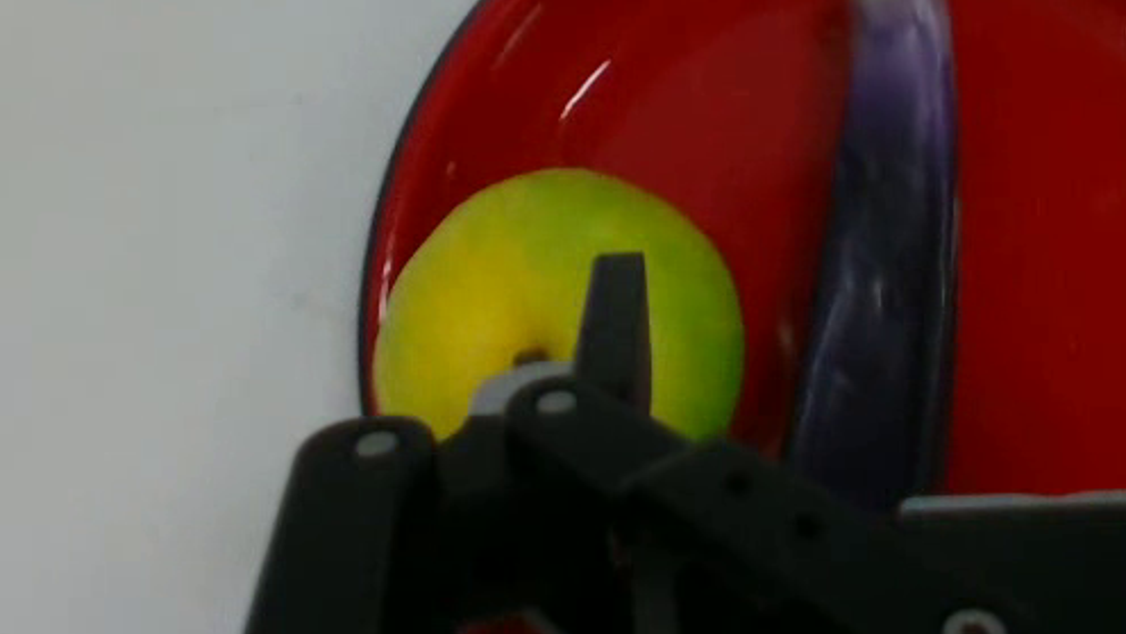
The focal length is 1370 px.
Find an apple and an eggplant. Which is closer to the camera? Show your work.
Apple: at (530, 307), depth ~ 29.7 cm
Eggplant: at (886, 239), depth ~ 33.1 cm
Comparison: 29.7 < 33.1
Closer to the camera: apple
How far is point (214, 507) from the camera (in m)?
0.380
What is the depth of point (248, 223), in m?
0.396
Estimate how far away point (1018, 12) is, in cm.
35.8
